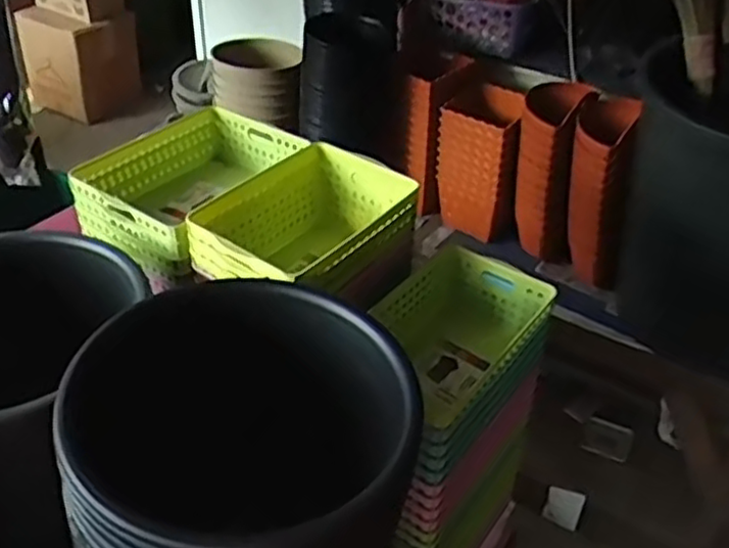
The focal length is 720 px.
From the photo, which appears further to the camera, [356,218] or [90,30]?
[90,30]

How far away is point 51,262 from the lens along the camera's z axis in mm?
872

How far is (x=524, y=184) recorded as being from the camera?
166.0cm

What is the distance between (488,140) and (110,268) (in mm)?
988

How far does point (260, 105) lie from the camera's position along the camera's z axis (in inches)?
73.89

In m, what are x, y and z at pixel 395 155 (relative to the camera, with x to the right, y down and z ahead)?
(0.078, -0.295, 1.795)

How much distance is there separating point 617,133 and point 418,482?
3.506ft

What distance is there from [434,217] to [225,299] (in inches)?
50.24

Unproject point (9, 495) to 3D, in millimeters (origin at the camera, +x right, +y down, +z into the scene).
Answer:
(-428, 266, 864)

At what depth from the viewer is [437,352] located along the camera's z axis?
3.105 feet

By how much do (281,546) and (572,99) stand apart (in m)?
1.307

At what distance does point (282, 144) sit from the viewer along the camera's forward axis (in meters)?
1.072

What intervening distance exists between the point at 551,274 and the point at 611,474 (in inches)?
20.94

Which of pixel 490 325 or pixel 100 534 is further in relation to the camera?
pixel 490 325

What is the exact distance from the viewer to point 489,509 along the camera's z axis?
1153 mm

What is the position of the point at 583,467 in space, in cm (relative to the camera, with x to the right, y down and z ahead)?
(56.4, 49.9, 184.7)

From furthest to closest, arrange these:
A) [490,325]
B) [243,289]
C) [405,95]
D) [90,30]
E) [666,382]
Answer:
[90,30]
[405,95]
[666,382]
[490,325]
[243,289]

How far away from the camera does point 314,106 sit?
165.2cm

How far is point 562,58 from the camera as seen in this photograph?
1699 mm

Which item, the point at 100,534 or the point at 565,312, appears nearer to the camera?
the point at 100,534

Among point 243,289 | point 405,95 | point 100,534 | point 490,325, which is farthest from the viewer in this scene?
point 405,95

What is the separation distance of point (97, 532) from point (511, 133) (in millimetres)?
1279

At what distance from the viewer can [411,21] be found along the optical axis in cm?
171.6
